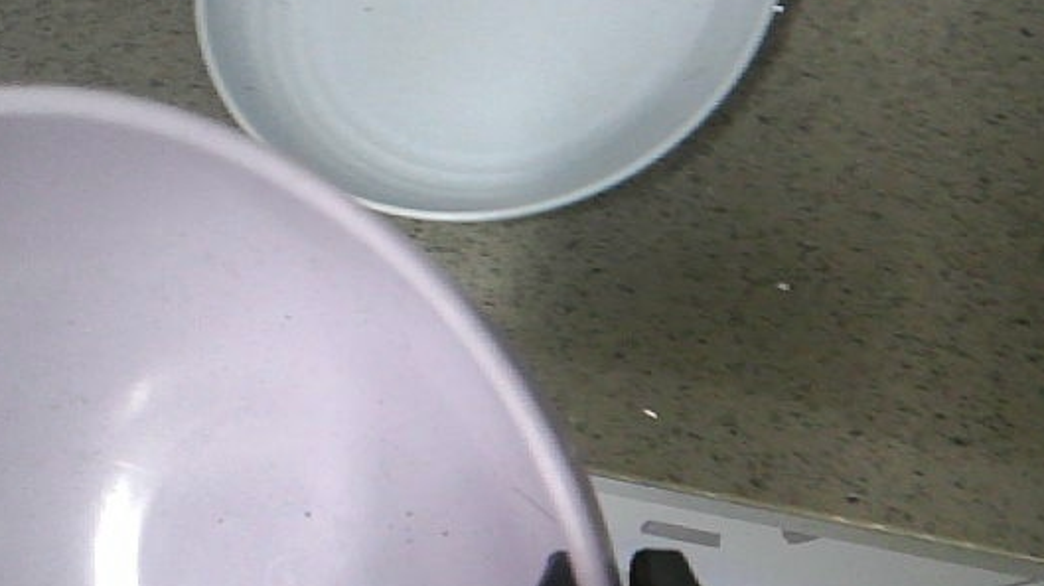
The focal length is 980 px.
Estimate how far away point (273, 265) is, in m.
0.144
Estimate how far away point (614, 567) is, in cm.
11.1
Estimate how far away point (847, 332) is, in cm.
34.0
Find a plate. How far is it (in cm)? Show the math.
Pixel: (482, 54)
Opposite edges: (214, 79), (739, 79)
Span in the image = 739 − 214 = 525 px
Physical span ≈ 19.5 cm
Distance = focal length × physical span / span in the image = 980 × 19.5 / 525 = 36.4 cm
